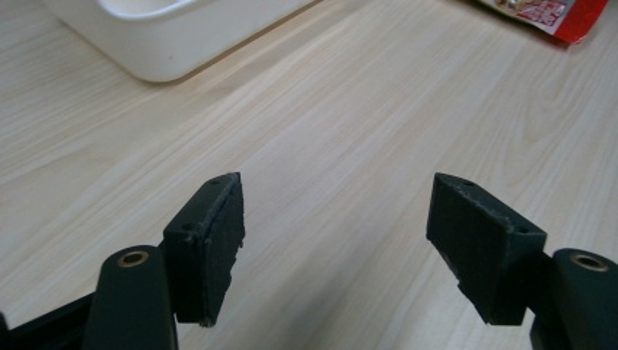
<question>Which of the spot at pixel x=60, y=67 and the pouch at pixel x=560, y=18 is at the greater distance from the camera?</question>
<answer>The pouch at pixel x=560, y=18</answer>
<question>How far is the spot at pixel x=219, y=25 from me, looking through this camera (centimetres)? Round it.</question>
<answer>19 cm</answer>
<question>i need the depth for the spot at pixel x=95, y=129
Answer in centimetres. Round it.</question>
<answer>18 cm</answer>
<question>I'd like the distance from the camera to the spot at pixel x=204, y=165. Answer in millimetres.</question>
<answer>171 mm</answer>
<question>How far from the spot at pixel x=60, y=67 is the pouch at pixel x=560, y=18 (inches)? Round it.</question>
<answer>15 in</answer>
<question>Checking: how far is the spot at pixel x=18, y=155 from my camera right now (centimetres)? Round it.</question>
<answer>16 cm</answer>
